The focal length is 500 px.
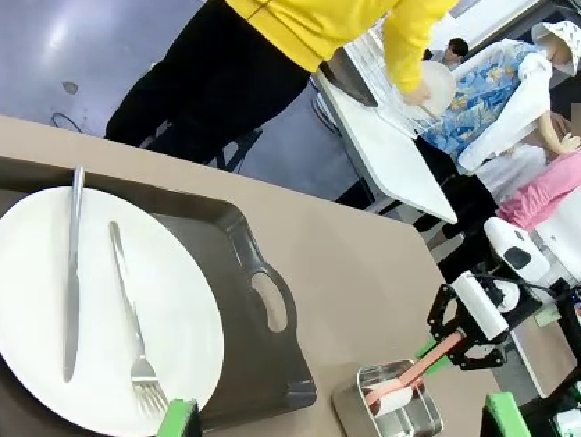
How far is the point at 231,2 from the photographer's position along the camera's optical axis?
3.690ft

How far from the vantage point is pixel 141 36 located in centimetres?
257.2

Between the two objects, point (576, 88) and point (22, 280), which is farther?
point (576, 88)

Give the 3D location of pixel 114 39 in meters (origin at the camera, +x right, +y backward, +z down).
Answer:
(-0.896, -2.362, -0.913)

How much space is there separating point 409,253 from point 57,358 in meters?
0.881

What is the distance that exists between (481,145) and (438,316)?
60.80 inches

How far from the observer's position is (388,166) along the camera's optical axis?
1458 millimetres

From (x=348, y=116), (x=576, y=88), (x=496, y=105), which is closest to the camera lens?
(x=348, y=116)

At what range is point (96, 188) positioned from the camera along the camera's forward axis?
1.713 feet

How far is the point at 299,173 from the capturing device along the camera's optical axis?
2809 millimetres

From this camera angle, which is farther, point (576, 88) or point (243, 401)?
point (576, 88)

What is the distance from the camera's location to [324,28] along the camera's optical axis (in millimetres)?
1109

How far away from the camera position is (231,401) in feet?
1.641

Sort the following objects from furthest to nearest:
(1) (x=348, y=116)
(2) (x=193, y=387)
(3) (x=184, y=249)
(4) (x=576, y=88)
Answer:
(4) (x=576, y=88) > (1) (x=348, y=116) > (3) (x=184, y=249) > (2) (x=193, y=387)

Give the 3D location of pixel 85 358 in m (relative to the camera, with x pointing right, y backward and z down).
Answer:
(-0.179, -0.402, 0.116)

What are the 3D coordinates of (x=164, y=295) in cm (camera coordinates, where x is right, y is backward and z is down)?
(-13.1, -51.0, 7.8)

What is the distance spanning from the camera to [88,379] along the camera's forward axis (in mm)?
390

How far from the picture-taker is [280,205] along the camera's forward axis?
823 millimetres

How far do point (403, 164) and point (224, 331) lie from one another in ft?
3.796

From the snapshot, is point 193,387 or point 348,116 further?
point 348,116

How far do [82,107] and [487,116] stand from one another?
1.676 meters

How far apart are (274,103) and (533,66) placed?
1240 millimetres

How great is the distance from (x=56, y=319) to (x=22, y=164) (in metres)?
0.161
